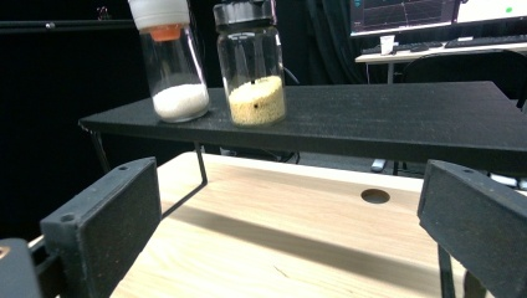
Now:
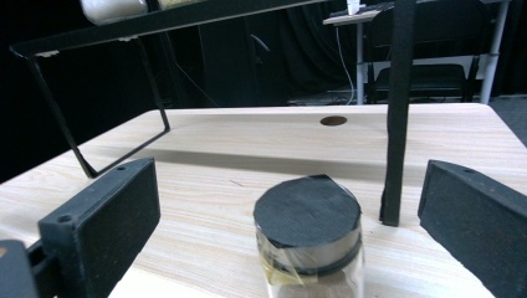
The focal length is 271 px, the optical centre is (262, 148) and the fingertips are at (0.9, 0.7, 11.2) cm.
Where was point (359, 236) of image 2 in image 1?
out of view
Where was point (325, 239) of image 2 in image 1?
out of view
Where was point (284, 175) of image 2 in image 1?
[329, 268]
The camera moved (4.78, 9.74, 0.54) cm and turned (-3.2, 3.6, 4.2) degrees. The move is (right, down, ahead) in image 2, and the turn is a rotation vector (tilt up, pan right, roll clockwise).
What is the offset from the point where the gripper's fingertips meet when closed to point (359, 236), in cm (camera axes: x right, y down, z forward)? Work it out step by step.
Match in image 1: out of view, so can't triangulate
Depth ~ 13.3 cm
Right of the camera = (x - centre x) * depth / focal length = (359 - 262) * 13.3 / 271 = 4.8 cm
Down from the camera = (y - centre y) * depth / focal length = (236 - 148) * 13.3 / 271 = 4.3 cm
Offset = (right, down, depth) - fingertips = (4.8, 4.3, 13.3) - (0.9, 0.7, 11.2) = (3.9, 3.6, 2.1) cm
Between the fingers? no
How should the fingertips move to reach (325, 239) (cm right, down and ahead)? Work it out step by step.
Match in image 1: out of view, so can't triangulate
Depth ~ 11.9 cm
Right of the camera = (x - centre x) * depth / focal length = (325 - 262) * 11.9 / 271 = 2.8 cm
Down from the camera = (y - centre y) * depth / focal length = (239 - 148) * 11.9 / 271 = 4.0 cm
Offset = (right, down, depth) - fingertips = (2.8, 4.0, 11.9) - (0.9, 0.7, 11.2) = (1.9, 3.3, 0.7) cm
Between the fingers? no
